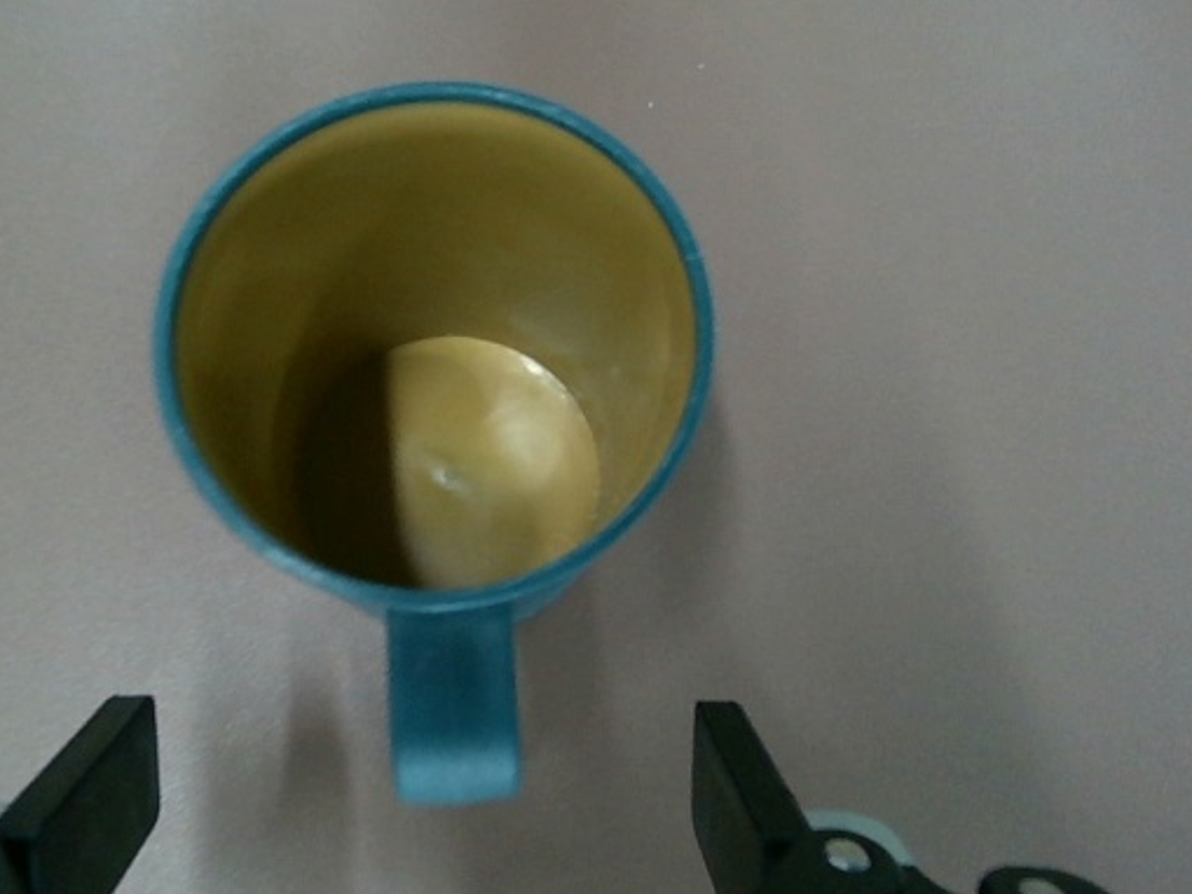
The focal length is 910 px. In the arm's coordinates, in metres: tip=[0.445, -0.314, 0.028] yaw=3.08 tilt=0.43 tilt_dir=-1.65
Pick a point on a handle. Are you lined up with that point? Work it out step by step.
Handle: pixel (453, 705)
Where the gripper would land: (430, 715)
Offset right in the picture ≈ 0.005 m
Offset up in the picture ≈ 0.002 m
Picture right, in the arm's axes = (cos(yaw), sin(yaw)) = (cos(3.08), sin(3.08)) = (-0.998, 0.062)
Picture up, in the arm's axes = (-sin(yaw), cos(yaw)) = (-0.062, -0.998)
Move = offset right · picture right + offset up · picture up = 0.005 · (-0.998, 0.062) + 0.002 · (-0.062, -0.998) = (-0.005, -0.002) m
Goal = tip + move = (0.445, -0.314) + (-0.005, -0.002) = (0.440, -0.316) m
Length of the move = √((-0.005)² + (-0.002)²) = 0.005 m
Lined up (within 0.02 m)? 0.005 < 0.02, so yes
